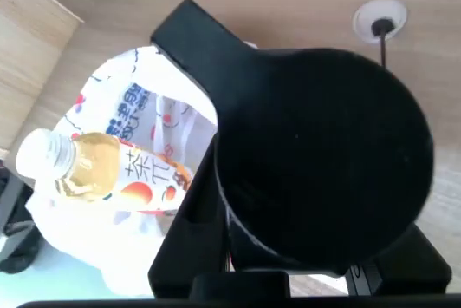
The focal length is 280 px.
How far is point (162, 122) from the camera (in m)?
0.393
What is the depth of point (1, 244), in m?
1.293
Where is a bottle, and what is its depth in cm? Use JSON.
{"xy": [107, 173], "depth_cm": 25.1}
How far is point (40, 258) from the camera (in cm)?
138.8
